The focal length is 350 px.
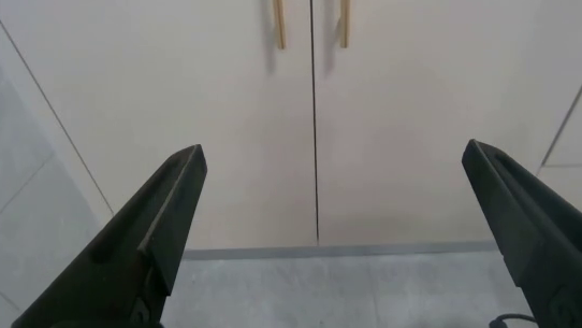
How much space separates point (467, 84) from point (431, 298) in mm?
477

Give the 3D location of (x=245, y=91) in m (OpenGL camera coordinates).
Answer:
(-0.064, 0.101, -0.492)

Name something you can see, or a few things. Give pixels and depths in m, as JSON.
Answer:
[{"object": "double cabinet doors", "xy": [183, 90], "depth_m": 0.492}]

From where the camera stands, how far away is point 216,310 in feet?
2.408

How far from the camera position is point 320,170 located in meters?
0.584

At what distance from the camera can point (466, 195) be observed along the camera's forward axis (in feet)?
2.036

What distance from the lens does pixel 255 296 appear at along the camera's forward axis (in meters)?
0.756

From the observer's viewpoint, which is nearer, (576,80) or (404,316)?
(576,80)

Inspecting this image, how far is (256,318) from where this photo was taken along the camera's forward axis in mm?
716

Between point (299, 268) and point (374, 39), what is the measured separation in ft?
1.805

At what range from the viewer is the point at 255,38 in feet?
1.455

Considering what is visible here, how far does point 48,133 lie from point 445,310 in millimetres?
798

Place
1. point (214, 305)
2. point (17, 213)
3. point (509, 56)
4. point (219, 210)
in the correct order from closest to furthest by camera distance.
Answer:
point (509, 56), point (17, 213), point (219, 210), point (214, 305)

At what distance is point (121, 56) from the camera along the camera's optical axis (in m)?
0.462

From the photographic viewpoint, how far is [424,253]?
812mm

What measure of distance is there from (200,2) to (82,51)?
173 mm

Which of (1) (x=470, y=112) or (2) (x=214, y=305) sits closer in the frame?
(1) (x=470, y=112)

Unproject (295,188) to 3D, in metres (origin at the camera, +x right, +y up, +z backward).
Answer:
(0.008, -0.044, -0.612)
